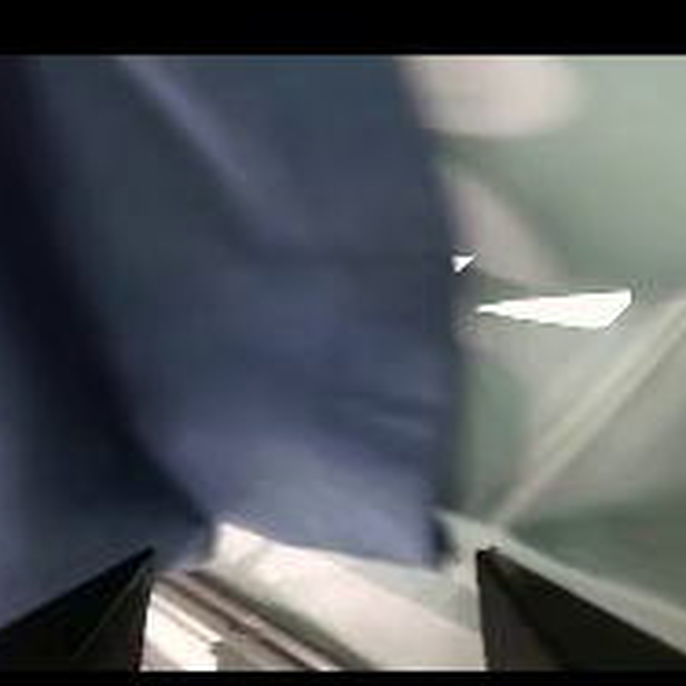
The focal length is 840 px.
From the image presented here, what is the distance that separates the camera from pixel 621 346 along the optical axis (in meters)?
0.129

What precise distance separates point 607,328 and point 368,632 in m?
0.169

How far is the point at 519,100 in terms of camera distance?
117mm

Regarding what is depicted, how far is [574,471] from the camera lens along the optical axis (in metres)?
0.153

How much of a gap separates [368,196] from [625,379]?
0.052 meters

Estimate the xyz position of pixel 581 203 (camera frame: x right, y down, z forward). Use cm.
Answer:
(3.2, -1.9, 11.8)

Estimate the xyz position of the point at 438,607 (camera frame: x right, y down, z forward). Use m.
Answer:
(0.026, 0.071, 0.222)

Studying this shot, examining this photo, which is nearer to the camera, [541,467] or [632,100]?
[632,100]

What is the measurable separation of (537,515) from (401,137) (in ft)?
0.264

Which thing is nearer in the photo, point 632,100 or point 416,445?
point 632,100

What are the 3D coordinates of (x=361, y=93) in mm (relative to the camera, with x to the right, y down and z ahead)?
(3, -39, 135)

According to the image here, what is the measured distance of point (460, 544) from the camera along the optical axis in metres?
0.195

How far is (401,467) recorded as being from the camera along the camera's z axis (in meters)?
0.191

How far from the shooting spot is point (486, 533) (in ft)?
0.605

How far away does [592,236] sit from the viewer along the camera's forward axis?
119mm

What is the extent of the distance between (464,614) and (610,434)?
0.092 metres

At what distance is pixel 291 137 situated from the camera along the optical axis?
0.494 ft

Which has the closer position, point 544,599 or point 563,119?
point 563,119

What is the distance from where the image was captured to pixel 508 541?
0.593 feet
